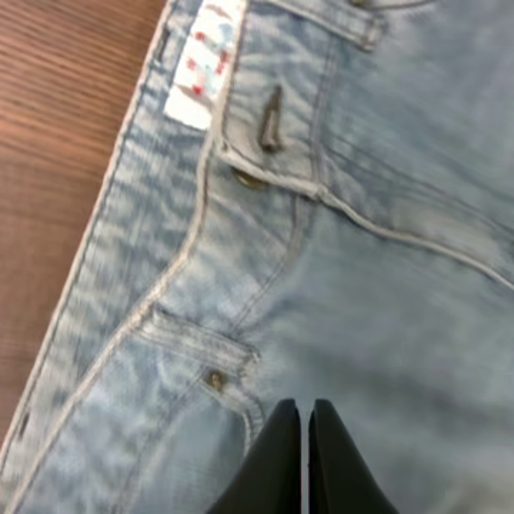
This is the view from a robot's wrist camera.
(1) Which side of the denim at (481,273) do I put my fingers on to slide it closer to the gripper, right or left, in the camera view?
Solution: right
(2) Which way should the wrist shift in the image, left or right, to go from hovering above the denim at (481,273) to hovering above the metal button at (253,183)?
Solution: left
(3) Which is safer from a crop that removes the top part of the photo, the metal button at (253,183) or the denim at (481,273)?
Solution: the denim
